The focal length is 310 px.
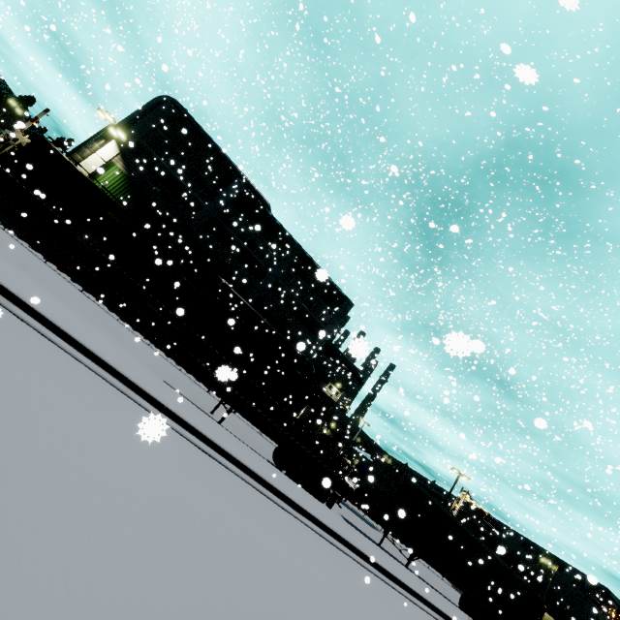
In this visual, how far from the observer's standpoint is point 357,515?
21984 mm

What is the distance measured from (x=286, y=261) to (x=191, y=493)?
85.3 ft

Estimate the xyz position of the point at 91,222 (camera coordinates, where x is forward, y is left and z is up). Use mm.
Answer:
(22078, 15558, 6244)

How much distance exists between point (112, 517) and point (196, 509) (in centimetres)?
192

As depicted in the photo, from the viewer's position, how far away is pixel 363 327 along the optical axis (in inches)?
294

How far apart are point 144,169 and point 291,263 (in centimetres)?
1452

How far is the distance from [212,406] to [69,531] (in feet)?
47.4

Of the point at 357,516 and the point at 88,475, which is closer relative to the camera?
the point at 88,475

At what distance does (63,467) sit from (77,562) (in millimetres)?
1292

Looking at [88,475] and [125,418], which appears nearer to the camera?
[88,475]

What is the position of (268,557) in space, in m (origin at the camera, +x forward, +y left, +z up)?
(5.54, 0.74, -4.42)

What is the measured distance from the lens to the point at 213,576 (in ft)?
12.8

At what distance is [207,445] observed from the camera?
8547 millimetres

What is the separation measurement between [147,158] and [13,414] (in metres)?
27.7

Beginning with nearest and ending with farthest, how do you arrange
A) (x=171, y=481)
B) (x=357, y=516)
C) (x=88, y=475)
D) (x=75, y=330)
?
(x=88, y=475)
(x=171, y=481)
(x=75, y=330)
(x=357, y=516)

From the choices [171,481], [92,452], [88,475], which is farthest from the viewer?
[171,481]

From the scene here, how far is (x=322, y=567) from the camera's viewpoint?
715cm

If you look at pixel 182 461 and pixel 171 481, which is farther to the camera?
pixel 182 461

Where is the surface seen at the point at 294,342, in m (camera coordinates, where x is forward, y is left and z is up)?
(30.61, 1.58, -3.20)

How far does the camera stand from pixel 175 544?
3.87 meters

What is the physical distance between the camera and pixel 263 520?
700 centimetres

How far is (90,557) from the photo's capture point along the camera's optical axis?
2.81 m

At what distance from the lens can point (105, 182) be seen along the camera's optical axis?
24.3 meters
